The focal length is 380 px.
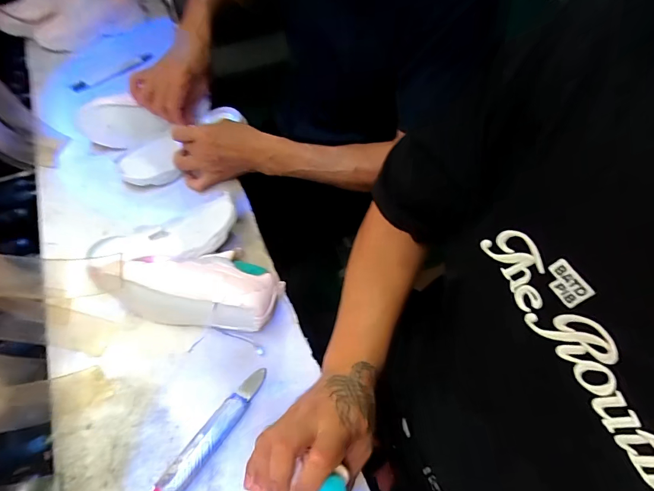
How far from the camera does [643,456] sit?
214 millimetres

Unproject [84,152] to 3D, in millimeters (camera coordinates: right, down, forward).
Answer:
(-404, -155, 657)

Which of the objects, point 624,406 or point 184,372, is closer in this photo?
point 624,406

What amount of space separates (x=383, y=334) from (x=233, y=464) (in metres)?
0.215

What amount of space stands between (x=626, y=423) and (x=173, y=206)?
59.4 cm

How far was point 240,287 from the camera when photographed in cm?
46.1

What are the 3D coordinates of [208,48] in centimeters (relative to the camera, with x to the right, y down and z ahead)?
(-19.2, -31.9, 63.7)

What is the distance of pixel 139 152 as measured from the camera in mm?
647

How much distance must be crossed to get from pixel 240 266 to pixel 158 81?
31.3cm

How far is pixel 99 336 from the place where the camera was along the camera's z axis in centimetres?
48.5

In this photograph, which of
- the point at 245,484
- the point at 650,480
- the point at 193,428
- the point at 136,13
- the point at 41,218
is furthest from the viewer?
the point at 136,13

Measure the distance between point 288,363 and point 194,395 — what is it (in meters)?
0.116

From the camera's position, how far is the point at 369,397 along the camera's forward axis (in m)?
0.391

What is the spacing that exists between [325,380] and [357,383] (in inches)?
1.39

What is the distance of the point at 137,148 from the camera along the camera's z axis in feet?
2.131

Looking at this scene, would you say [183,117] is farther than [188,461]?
Yes

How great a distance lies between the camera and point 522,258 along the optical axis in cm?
27.6

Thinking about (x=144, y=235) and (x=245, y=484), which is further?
(x=144, y=235)

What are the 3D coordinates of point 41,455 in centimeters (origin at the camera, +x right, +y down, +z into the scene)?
(-34.4, 25.5, 46.6)

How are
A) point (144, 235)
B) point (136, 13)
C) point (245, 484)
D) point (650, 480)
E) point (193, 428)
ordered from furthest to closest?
1. point (136, 13)
2. point (144, 235)
3. point (193, 428)
4. point (245, 484)
5. point (650, 480)

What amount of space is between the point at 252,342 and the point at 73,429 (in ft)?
0.701

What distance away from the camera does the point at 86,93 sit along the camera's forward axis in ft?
2.453

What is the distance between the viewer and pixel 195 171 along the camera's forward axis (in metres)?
0.603
